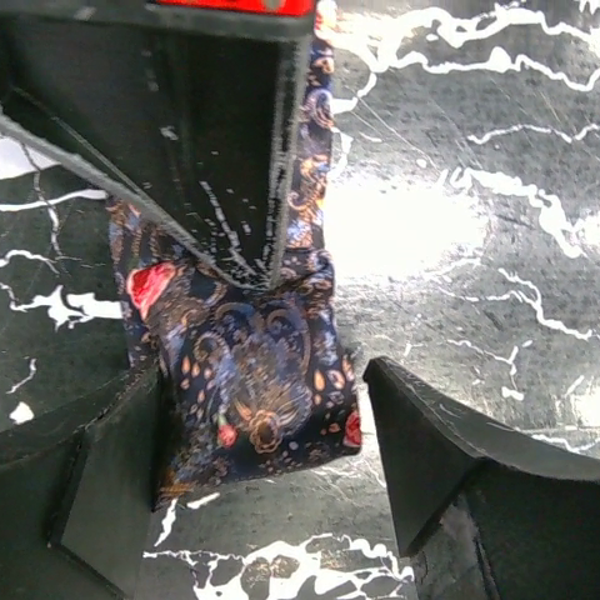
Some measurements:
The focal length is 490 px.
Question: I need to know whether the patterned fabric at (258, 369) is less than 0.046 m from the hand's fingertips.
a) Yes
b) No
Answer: a)

